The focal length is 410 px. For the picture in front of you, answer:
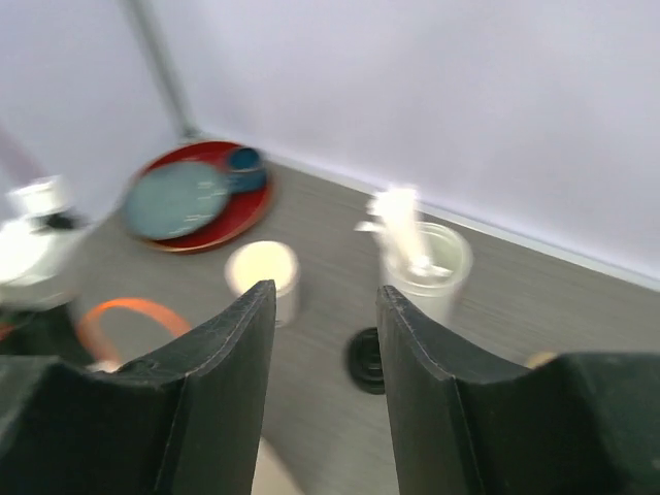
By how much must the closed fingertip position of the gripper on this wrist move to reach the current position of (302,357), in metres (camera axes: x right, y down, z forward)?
(-0.040, 0.145, 0.448)

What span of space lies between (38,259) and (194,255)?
507 mm

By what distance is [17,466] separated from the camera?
0.033 m

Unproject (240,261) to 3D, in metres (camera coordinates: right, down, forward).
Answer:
(-0.124, 0.020, 0.553)

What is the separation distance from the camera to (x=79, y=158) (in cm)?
78.2

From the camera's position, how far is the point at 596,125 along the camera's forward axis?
21.05 inches

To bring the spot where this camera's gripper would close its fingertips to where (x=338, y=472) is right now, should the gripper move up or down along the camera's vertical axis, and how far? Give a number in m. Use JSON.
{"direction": "down", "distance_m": 0.265}

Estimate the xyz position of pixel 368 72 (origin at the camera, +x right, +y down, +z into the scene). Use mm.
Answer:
(60, -280, 646)

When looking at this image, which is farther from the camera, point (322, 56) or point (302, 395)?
point (322, 56)

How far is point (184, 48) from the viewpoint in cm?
81.0

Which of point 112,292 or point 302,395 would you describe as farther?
point 112,292

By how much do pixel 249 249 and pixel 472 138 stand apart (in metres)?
0.391

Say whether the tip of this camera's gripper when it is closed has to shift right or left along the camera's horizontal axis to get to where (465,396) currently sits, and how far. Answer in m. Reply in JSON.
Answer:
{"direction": "right", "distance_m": 0.020}

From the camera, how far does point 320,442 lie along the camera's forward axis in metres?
0.526

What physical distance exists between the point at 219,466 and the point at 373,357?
0.491 metres

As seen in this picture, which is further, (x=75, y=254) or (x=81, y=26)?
(x=81, y=26)

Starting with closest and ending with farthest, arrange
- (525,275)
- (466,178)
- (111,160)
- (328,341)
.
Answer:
(328,341), (525,275), (466,178), (111,160)

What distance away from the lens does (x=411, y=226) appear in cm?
50.3

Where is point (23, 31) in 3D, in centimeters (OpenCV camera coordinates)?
(-48.2, -33.7, 62.7)

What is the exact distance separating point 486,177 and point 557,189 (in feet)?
0.360

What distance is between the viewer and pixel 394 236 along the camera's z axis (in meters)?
0.503

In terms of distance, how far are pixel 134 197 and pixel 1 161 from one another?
20.9cm

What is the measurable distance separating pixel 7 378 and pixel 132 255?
0.777 metres

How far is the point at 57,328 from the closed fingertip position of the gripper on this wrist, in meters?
0.243

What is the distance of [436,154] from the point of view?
2.291ft

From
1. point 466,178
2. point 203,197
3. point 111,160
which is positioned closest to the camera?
point 466,178

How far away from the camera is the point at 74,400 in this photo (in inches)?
1.53
